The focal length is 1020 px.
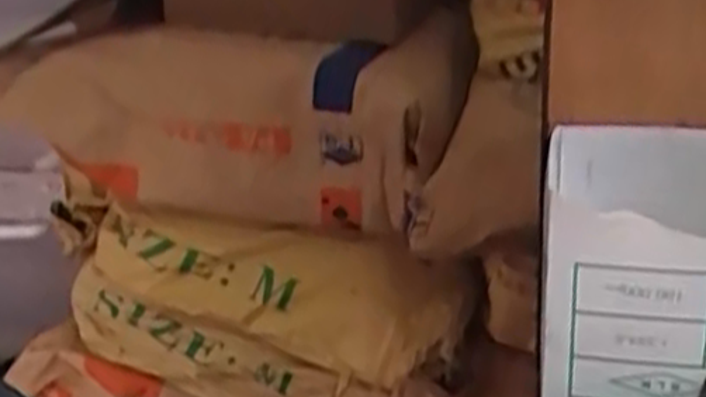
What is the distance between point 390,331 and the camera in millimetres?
1105

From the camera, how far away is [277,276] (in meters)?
1.150

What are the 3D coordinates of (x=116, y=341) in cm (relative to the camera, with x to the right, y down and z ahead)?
(-30.3, 18.3, 131.4)

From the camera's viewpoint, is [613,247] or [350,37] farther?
[350,37]

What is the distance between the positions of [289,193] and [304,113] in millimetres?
98

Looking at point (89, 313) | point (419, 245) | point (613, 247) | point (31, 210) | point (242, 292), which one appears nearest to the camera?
point (613, 247)

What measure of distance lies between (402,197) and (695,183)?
50.5 cm

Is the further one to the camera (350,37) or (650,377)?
(350,37)

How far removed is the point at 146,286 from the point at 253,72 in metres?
0.332

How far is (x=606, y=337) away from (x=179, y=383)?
88.0cm

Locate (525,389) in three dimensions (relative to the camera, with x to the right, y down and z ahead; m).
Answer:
(0.202, 0.224, 1.196)

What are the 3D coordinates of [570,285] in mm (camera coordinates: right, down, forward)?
(108, 43, 508)

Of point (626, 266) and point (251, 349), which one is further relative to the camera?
point (251, 349)

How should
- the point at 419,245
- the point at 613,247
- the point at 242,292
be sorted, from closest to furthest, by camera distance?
the point at 613,247, the point at 419,245, the point at 242,292

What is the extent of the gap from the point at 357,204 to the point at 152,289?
297 millimetres

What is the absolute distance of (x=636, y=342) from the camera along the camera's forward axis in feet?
1.682

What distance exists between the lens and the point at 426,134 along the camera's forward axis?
1.058 meters

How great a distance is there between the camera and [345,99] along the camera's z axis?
1022 millimetres

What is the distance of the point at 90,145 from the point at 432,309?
1.318 feet

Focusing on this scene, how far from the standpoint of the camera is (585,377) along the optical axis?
0.530 metres

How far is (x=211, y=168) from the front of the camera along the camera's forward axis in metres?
1.108

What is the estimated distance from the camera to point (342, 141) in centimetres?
104.7

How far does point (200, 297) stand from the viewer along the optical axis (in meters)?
1.204
